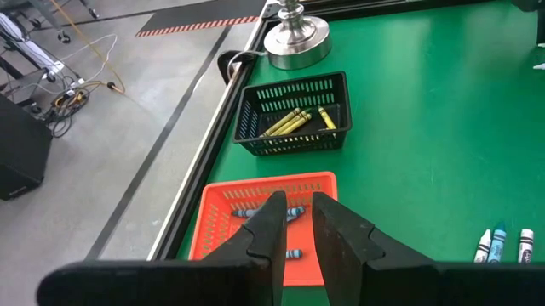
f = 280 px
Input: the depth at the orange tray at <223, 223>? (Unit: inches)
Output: I'd say 13.3 inches.
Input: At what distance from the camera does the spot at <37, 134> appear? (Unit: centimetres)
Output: It's about 204.3 centimetres away.
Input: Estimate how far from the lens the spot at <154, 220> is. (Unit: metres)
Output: The depth is 1.439 metres.
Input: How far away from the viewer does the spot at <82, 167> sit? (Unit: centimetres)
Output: The camera is 187.8 centimetres from the spot at <82, 167>.
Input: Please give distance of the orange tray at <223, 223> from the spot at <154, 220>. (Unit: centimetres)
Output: Around 126.5 centimetres.
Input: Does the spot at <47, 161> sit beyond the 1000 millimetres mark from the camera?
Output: Yes
